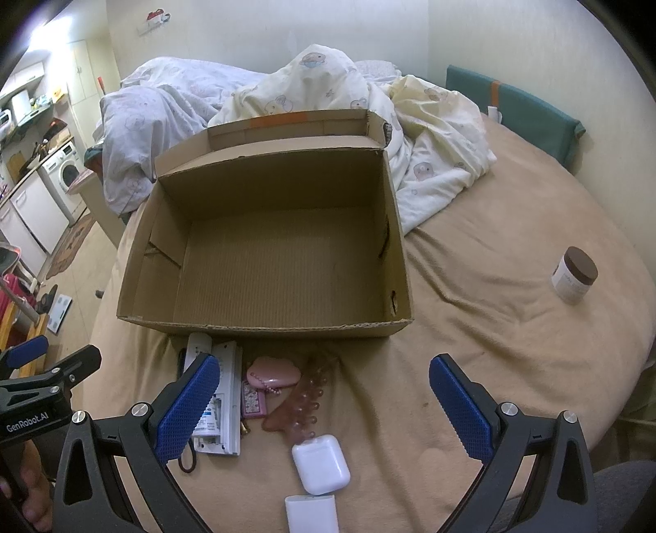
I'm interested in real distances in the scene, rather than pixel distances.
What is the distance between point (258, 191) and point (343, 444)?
30.1 cm

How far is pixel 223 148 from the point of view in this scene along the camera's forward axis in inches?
15.06

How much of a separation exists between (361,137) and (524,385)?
395mm

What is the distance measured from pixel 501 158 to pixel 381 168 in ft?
1.893

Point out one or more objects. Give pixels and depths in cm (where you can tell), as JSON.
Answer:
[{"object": "tan bed", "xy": [471, 328], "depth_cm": 25.6}, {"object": "cardboard box", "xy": [262, 323]}, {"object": "earbud case", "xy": [321, 463], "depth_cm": 17.5}, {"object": "jar", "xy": [573, 276]}, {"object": "bedding", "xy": [431, 156], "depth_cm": 40.0}]

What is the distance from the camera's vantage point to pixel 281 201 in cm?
32.0

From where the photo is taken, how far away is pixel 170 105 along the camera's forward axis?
1.535 ft

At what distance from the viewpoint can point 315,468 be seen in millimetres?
172

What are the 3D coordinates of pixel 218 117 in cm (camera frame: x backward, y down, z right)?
(-42.4, -36.1, -23.3)

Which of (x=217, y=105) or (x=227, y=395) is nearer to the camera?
(x=227, y=395)

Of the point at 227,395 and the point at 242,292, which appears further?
the point at 242,292

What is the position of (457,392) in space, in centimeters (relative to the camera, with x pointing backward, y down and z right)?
(-7.7, 4.0, 4.8)

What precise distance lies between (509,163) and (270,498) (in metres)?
0.864

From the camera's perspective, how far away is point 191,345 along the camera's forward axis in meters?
0.233

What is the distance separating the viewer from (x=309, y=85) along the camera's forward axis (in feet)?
1.253

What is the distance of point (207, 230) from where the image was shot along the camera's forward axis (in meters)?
0.338

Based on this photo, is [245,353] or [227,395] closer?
[227,395]

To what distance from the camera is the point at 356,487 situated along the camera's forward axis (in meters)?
0.172
